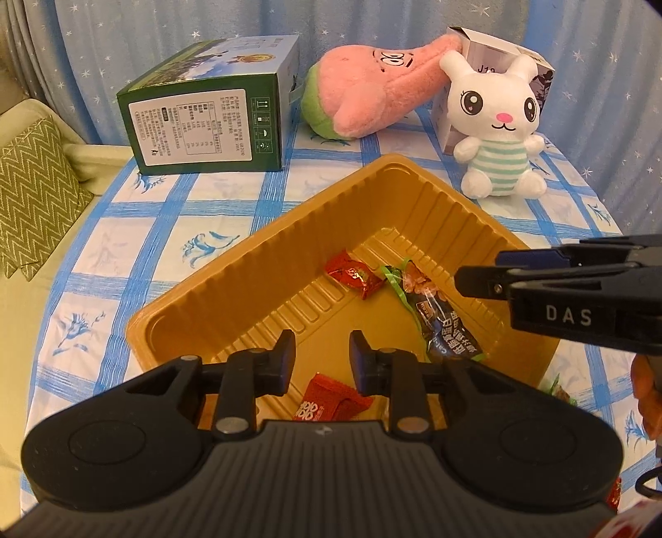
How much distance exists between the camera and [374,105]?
332 mm

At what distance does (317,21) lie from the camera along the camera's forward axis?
48.6cm

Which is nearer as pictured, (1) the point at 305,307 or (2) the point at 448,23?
(1) the point at 305,307

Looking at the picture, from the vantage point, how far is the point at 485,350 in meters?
0.230

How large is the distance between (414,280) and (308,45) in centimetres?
55.8

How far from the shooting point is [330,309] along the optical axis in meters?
0.254

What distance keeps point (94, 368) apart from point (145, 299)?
0.084 m

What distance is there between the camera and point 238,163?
356mm

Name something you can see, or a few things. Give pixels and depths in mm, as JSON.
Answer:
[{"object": "ribbed golden plastic tray", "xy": [231, 290], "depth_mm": 210}, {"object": "blue-checked tablecloth", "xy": [123, 231], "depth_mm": 300}]

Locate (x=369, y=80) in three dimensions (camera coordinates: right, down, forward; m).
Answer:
(0.058, -0.229, 0.339)

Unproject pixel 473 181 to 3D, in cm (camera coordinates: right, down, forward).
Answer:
(17.4, -9.3, 32.0)

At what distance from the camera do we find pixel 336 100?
1.136 feet

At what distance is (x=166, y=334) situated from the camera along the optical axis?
18.4 cm

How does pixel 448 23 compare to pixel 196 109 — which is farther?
pixel 448 23

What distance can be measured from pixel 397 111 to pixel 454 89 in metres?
0.096

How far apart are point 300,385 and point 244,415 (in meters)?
0.162

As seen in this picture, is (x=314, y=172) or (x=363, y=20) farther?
(x=363, y=20)

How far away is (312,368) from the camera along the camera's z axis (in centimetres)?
22.4
